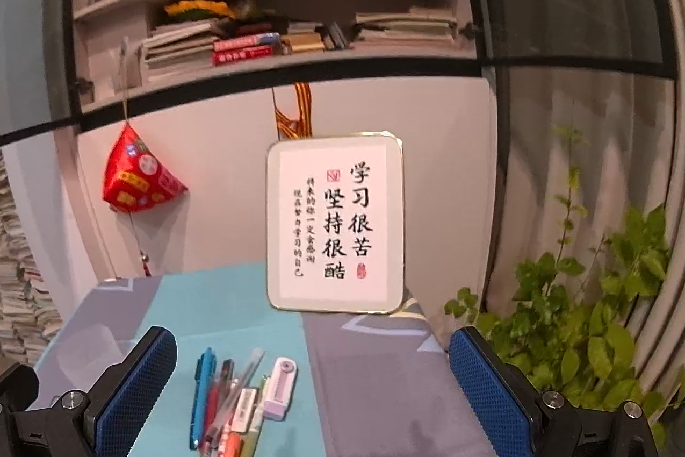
Question: Not the length, the width: how wide is the framed white calligraphy board located at column 332, row 192? No need to be exact.
Answer: 188mm

Question: Let me know the depth of the pale green pen located at column 252, row 437. No need to be exact.
Answer: 269mm

Question: I want the one farther from the camera, the white eraser located at column 279, row 388 or the green plant located at column 571, row 344.
Answer: The green plant

